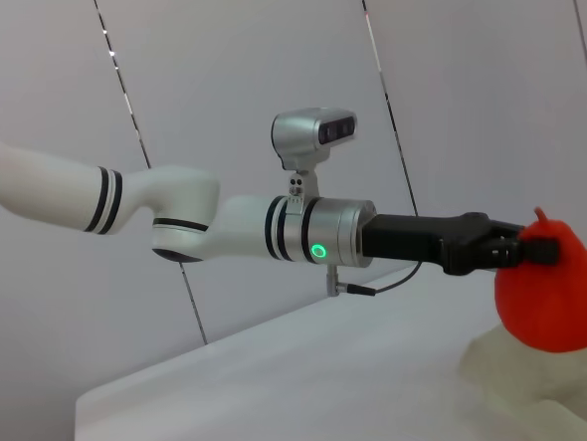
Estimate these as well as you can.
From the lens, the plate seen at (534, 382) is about 50.5 centimeters away.
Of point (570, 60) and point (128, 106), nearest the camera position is point (570, 60).
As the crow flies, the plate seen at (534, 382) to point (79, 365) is 63.7 centimeters.
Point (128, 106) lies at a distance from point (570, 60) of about 58.5 centimeters.
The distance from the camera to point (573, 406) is 47.9 centimeters.
